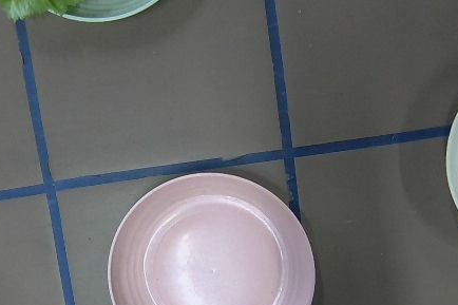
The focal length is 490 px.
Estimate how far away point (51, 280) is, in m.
0.510
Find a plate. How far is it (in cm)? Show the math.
Position in the image: (212, 263)
Opposite edges: (109, 274), (313, 274)
Apparent span = 313 - 109 = 204 px
True span ≈ 20.3 cm
Depth = focal length * true span / apparent span = 490 * 20.3 / 204 = 48.8 cm
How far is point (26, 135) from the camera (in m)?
0.493
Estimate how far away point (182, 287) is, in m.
0.502
